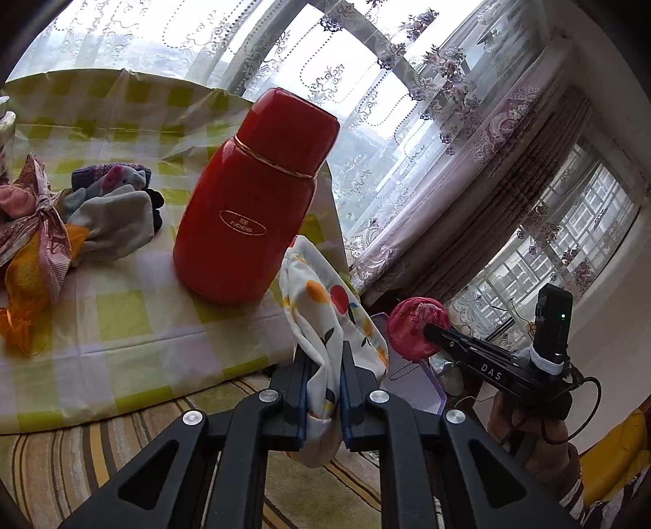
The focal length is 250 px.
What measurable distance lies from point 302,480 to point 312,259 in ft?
0.486

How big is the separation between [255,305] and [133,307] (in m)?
0.149

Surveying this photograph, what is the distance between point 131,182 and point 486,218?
181.8 centimetres

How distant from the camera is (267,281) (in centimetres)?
29.1

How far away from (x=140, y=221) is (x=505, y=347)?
2.206 meters

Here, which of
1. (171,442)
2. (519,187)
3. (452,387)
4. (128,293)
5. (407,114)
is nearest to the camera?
(171,442)

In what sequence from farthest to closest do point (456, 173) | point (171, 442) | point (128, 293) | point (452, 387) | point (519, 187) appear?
1. point (452, 387)
2. point (519, 187)
3. point (456, 173)
4. point (128, 293)
5. point (171, 442)

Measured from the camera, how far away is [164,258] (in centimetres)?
26.7

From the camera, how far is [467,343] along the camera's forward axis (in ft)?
0.654

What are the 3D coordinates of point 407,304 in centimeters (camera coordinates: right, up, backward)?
(9.9, -2.7, -27.4)

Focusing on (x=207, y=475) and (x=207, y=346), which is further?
(x=207, y=346)

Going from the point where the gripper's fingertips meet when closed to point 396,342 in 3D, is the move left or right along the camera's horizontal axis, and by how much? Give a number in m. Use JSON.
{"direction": "right", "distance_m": 0.088}

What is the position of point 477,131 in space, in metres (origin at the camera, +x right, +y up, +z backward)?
(0.788, 0.751, -0.914)

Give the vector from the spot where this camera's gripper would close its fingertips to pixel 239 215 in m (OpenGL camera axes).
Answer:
(-0.070, 0.092, -0.073)

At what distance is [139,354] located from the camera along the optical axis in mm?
178

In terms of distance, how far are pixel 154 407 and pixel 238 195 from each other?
19.8 cm

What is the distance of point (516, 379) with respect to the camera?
0.142 meters

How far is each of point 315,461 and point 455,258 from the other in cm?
178.4

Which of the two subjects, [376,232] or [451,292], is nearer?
[376,232]

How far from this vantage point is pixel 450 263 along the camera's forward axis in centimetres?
161.7

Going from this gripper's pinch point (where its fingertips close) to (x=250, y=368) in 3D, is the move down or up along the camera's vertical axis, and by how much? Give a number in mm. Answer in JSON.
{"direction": "down", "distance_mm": 56}

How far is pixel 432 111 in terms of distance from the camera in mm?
826

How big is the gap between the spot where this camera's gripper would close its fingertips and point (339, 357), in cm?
3.2

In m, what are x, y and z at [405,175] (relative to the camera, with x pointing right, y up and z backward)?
(0.410, 0.508, -1.088)

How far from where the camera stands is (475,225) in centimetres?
146.2

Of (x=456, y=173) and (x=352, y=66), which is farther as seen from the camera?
(x=456, y=173)

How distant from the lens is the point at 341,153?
855 mm
